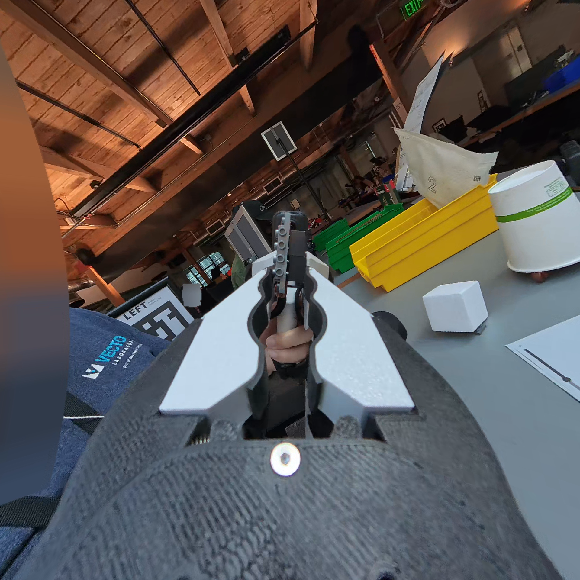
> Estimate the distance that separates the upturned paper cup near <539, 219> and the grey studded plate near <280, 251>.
1.1 feet
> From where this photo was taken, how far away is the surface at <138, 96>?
9.8 feet
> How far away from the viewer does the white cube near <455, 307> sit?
1.0 feet
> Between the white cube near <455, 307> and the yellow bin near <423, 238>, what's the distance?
0.8 feet
